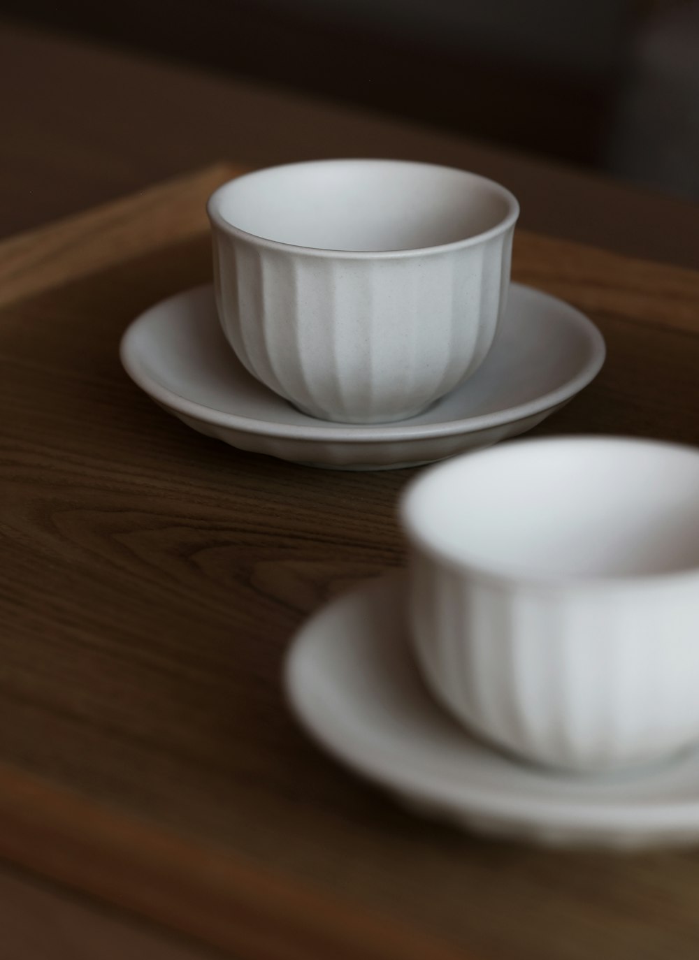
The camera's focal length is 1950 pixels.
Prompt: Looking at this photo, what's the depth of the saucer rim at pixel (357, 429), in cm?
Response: 56.7 cm.

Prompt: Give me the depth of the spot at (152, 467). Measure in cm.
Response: 60.3 cm.

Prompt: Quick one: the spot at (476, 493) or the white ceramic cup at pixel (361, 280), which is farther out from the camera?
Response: The white ceramic cup at pixel (361, 280).

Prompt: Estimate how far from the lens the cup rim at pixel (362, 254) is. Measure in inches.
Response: 21.6 in.

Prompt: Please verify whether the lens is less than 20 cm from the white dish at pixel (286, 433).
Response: No.

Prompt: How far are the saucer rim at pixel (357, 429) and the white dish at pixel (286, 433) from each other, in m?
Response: 0.021 m.

